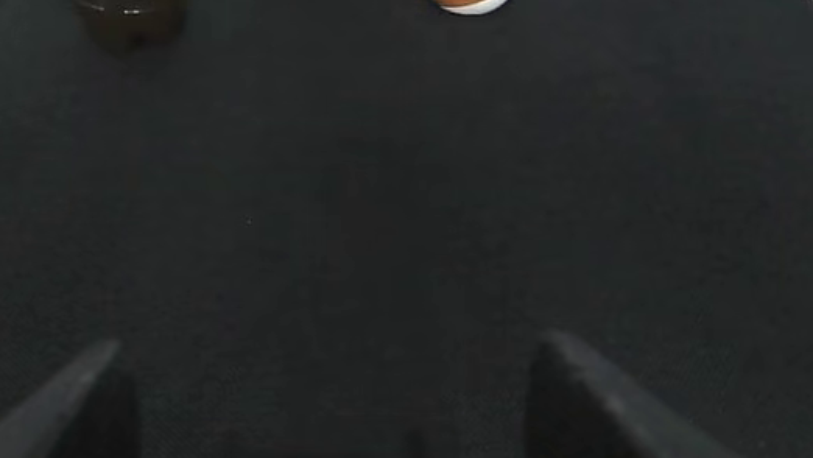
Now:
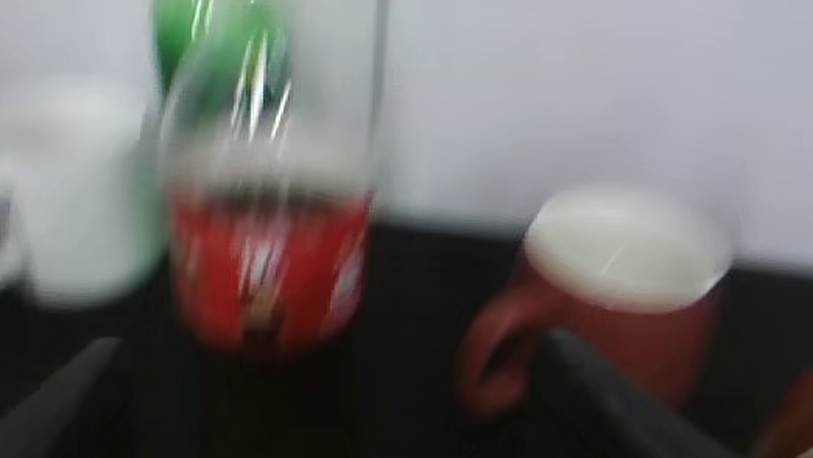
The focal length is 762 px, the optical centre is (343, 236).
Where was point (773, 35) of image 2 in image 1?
out of view
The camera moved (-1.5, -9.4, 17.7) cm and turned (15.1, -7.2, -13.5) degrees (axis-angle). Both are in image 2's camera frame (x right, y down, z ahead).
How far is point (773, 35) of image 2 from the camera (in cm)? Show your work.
Match in image 1: out of view, so can't triangulate
Depth: about 41.9 cm
